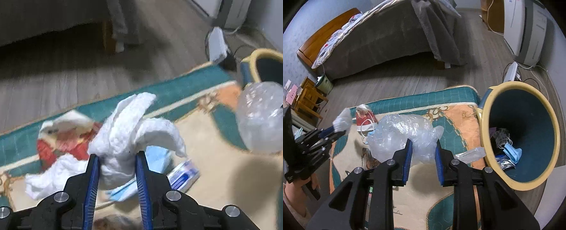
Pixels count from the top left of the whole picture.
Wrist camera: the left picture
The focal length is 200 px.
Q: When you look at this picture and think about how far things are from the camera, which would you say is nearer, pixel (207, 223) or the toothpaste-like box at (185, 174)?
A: pixel (207, 223)
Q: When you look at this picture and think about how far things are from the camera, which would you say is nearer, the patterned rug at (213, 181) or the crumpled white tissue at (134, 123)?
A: the crumpled white tissue
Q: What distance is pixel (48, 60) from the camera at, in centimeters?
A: about 65 cm
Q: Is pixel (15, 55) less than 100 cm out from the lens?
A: yes
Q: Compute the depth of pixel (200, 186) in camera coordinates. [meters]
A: about 0.23 m
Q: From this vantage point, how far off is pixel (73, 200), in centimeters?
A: about 7 cm
